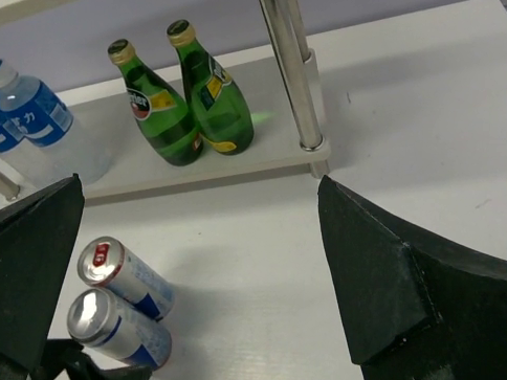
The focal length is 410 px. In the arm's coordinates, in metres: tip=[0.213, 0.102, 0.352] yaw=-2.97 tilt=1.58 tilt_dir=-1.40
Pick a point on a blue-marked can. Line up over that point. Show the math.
Blue-marked can: pixel (107, 265)
Where the gripper would land: (336, 375)
Offset right in the image: about -0.192 m
Offset up in the image: about 0.087 m
Image right, in the arm's axes = (cos(yaw), sin(yaw)) = (cos(-2.97), sin(-2.97)) = (-0.985, -0.171)
Image up, in the arm's axes = (-sin(yaw), cos(yaw)) = (0.171, -0.985)
Move = offset right * image right + offset up * image up = -0.192 * (-0.985, -0.171) + 0.087 * (0.171, -0.985) = (0.204, -0.053) m
New position = tip + move = (0.213, 0.102) + (0.204, -0.053) = (0.417, 0.049) m
Length of the move = sqrt(0.204^2 + (-0.053)^2) = 0.211 m
Lined up already (within 0.02 m)? 0.211 >= 0.02, so no
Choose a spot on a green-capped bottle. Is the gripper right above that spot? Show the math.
Green-capped bottle: pixel (163, 116)
Where the gripper would land: (336, 375)
Offset right in the image: about -0.132 m
Offset up in the image: about 0.251 m
Image right, in the arm's axes = (cos(yaw), sin(yaw)) = (cos(-2.97), sin(-2.97)) = (-0.985, -0.171)
Image up, in the arm's axes = (-sin(yaw), cos(yaw)) = (0.171, -0.985)
Move = offset right * image right + offset up * image up = -0.132 * (-0.985, -0.171) + 0.251 * (0.171, -0.985) = (0.173, -0.225) m
New position = tip + move = (0.213, 0.102) + (0.173, -0.225) = (0.386, -0.123) m
Length of the move = sqrt(0.173^2 + (-0.225)^2) = 0.284 m
Lined up (within 0.02 m)? 0.284 >= 0.02, so no
